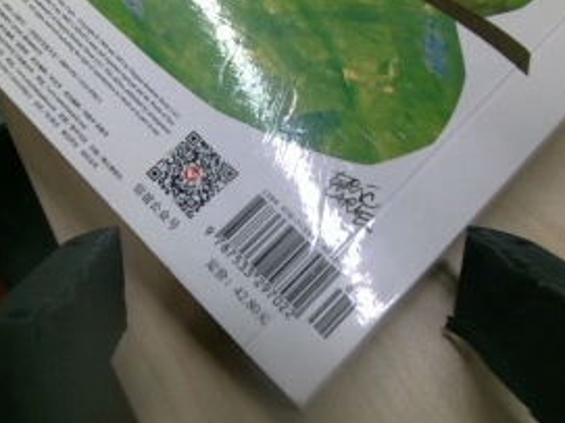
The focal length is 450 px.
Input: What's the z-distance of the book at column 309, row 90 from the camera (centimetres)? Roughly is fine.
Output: 11cm
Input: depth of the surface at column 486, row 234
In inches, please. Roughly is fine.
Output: 3in
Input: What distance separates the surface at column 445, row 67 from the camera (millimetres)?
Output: 111mm
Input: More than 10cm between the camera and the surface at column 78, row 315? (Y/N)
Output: N
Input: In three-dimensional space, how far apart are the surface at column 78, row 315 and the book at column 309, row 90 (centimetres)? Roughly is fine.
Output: 7cm
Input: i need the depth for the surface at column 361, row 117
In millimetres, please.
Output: 106mm
